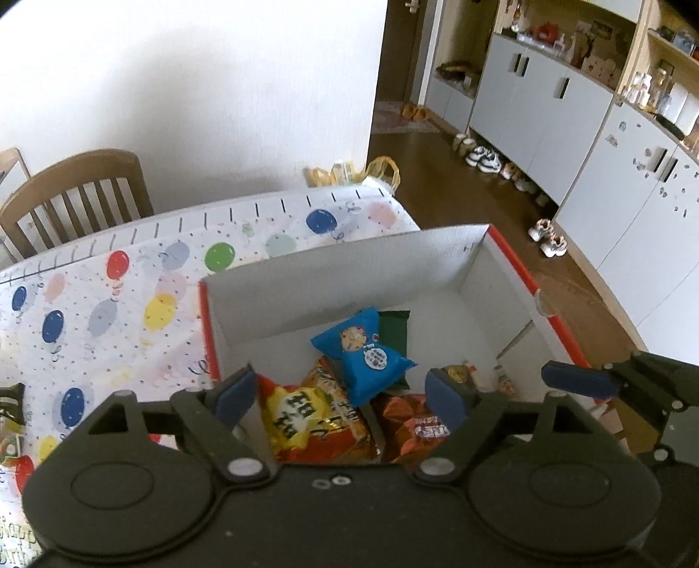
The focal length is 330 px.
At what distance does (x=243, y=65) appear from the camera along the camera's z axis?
759 mm

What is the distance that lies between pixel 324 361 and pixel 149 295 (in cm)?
23.2

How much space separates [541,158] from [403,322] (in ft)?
6.137

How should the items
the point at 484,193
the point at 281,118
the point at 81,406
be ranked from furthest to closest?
1. the point at 484,193
2. the point at 281,118
3. the point at 81,406

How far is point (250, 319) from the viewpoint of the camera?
0.290m

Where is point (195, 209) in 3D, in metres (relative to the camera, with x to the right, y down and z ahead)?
(-0.220, -0.132, 0.435)

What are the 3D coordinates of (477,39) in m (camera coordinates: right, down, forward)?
(1.090, -2.102, 1.852)

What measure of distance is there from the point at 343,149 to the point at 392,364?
3.505 ft

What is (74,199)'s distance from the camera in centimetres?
57.7

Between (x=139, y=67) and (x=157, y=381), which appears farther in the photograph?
(x=139, y=67)

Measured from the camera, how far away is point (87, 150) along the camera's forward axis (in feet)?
2.408

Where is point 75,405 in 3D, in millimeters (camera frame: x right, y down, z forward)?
(-291, 117, 249)

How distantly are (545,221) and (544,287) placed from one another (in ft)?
4.991

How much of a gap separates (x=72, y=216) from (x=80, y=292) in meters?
0.467

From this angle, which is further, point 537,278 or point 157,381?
point 537,278

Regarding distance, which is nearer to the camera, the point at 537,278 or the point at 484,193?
the point at 537,278

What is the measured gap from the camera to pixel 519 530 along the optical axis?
0.038 m

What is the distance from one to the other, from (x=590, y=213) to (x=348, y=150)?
4.339ft

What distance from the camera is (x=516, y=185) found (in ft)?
6.192

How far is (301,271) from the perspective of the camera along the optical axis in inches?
10.53

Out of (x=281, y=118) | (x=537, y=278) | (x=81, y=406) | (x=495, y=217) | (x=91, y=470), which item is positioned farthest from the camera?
(x=495, y=217)

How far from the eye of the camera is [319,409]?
22.0 cm

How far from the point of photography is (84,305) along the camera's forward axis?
323 mm
